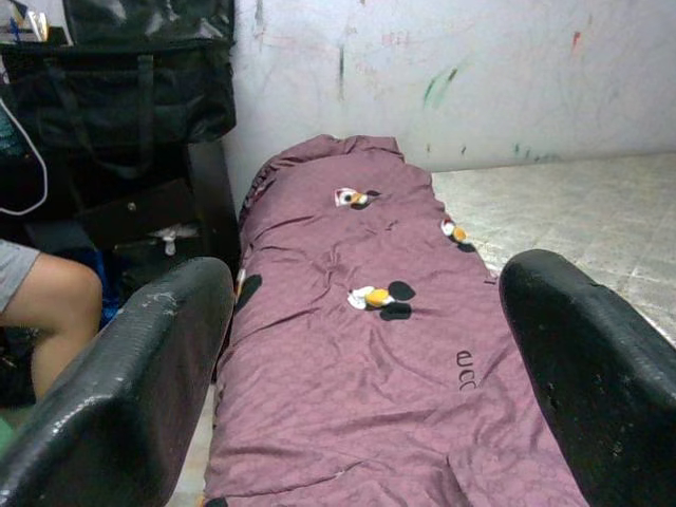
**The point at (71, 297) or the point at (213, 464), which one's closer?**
The point at (213, 464).

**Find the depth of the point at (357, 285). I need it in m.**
0.790 meters.

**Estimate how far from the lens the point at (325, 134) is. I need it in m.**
1.334 meters.

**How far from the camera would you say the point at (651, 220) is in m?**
1.003 meters.

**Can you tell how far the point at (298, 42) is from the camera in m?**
1.228 meters.

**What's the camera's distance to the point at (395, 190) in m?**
1.167 meters.

